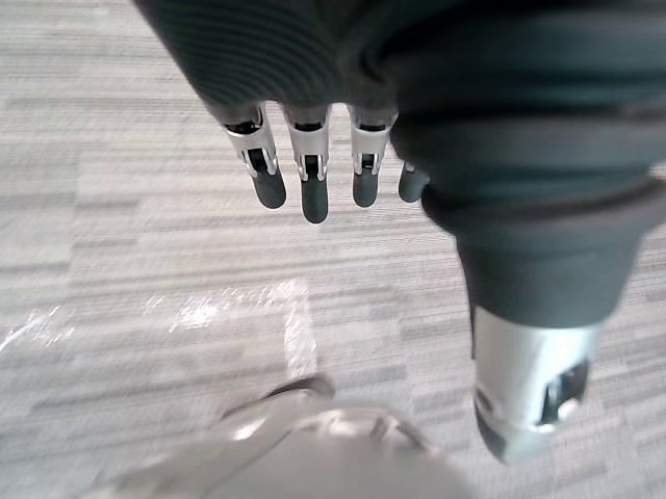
Input: Is it the spot at (x=584, y=376) or the spot at (x=619, y=237) that's farther from the camera?
A. the spot at (x=619, y=237) B. the spot at (x=584, y=376)
Output: B
Input: How far away does the spot at (x=25, y=342) sit from the point where this was shot?
A. 24.4 centimeters B. 45.4 centimeters
Output: B
Input: Tell me the distance between the camera and the spot at (x=178, y=151).
A. 100.1 centimeters B. 56.6 centimeters C. 32.0 centimeters
Output: B
Input: What's the straight distance from the spot at (x=151, y=268) over to the spot at (x=277, y=383)?
A. 16.6 centimeters B. 27.5 centimeters
Output: B
